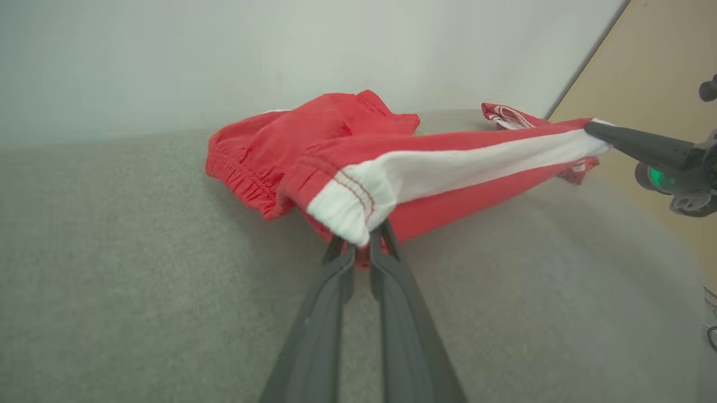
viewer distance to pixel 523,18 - 26.3 in
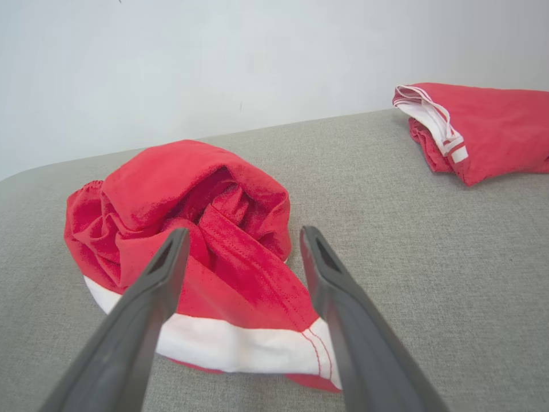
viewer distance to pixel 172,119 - 26.2 in
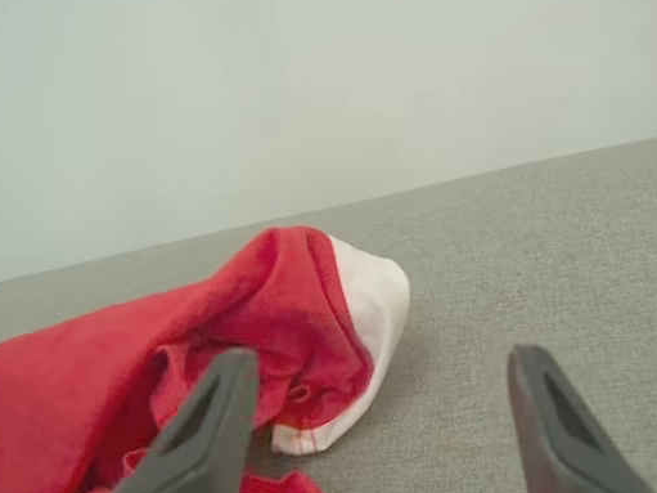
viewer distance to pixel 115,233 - 30.9 in
